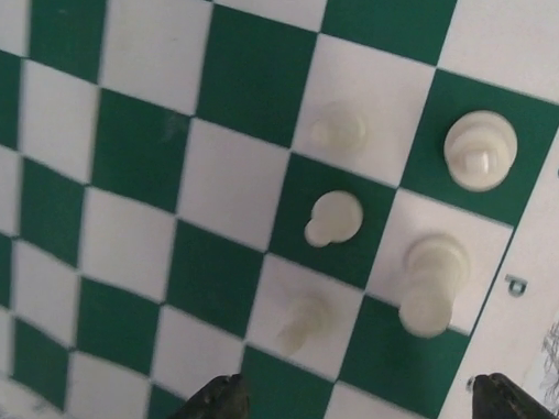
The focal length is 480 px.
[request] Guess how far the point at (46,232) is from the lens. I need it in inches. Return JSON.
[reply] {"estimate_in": 8.2}
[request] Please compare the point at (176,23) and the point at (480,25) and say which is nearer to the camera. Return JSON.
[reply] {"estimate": "point at (480,25)"}
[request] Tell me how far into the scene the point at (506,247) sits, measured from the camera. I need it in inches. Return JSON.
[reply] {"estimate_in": 5.3}
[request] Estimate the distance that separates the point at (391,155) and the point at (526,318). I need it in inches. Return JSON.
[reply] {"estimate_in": 2.6}
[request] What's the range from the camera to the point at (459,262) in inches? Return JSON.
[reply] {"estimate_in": 5.5}
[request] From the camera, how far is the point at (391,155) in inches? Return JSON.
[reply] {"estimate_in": 5.6}
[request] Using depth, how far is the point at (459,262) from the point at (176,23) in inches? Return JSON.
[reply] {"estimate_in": 4.7}
